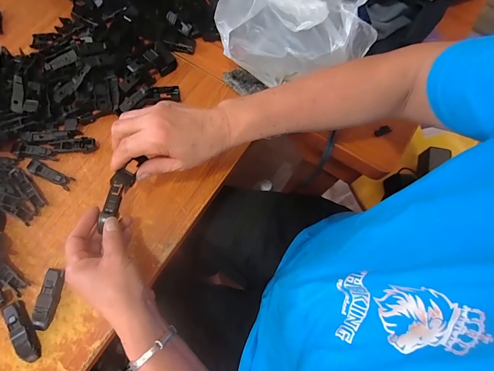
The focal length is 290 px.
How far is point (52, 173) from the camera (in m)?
0.42
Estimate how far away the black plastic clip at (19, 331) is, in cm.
35.6
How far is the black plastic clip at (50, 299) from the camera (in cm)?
36.9
